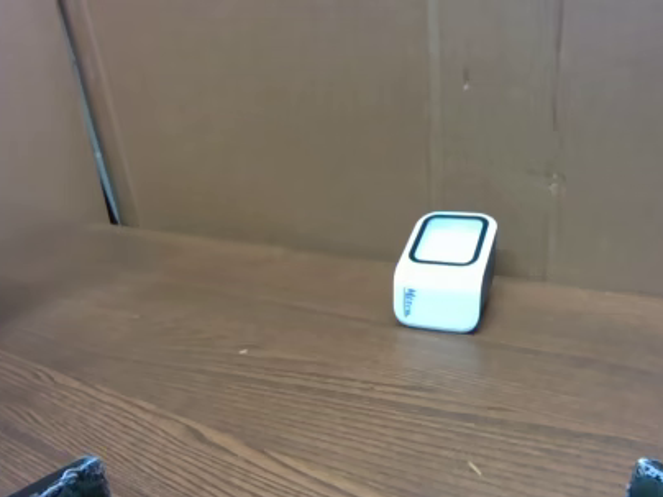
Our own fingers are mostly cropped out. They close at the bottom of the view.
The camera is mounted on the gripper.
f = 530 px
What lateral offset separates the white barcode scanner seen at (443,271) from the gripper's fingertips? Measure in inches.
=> 2.9 in to the right.
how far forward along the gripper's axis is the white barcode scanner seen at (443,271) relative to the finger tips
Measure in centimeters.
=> ~41.4 cm.
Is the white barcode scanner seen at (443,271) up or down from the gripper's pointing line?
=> Down.
